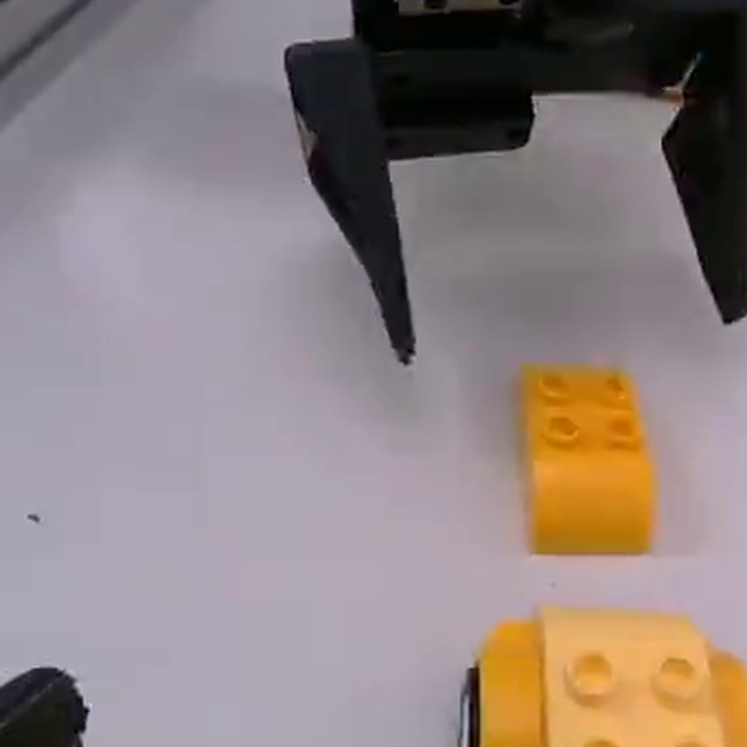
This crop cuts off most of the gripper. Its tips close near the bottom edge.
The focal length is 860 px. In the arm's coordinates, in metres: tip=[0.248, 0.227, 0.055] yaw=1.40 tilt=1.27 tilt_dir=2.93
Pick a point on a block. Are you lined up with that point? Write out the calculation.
Block: at (590, 485)
Where the gripper would land if it went straight down: below the picture
Gap right in the picture ≈ 0.033 m
Gap up in the picture ≈ 0.101 m
Picture right, in the arm's axes = (cos(yaw), sin(yaw)) = (cos(1.40), sin(1.40)) = (0.170, 0.985)
Picture up, in the arm's axes = (-sin(yaw), cos(yaw)) = (-0.985, 0.170)
Move = gap right * picture right + gap up * picture up = 0.033 * (0.170, 0.985) + 0.101 * (-0.985, 0.170) = (-0.094, 0.050) m
New position = tip + move = (0.248, 0.227) + (-0.094, 0.050) = (0.154, 0.277) m
Length of the move = sqrt((-0.094)^2 + 0.050^2) = 0.106 m
Lined up (within 0.02 m)? 0.106 >= 0.02, so no
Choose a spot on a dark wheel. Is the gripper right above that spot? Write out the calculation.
Dark wheel: at (469, 715)
Where the gripper would land if it went straight down: below the picture
Gap right in the picture ≈ 0.004 m
Gap up in the picture ≈ 0.036 m
Picture right, in the arm's axes = (cos(yaw), sin(yaw)) = (cos(1.40), sin(1.40)) = (0.170, 0.985)
Picture up, in the arm's axes = (-sin(yaw), cos(yaw)) = (-0.985, 0.170)
Move = gap right * picture right + gap up * picture up = 0.004 * (0.170, 0.985) + 0.036 * (-0.985, 0.170) = (-0.035, 0.010) m
New position = tip + move = (0.248, 0.227) + (-0.035, 0.010) = (0.213, 0.237) m
Length of the move = sqrt((-0.035)^2 + 0.010^2) = 0.036 m
Lined up (within 0.02 m)? 0.036 >= 0.02, so no
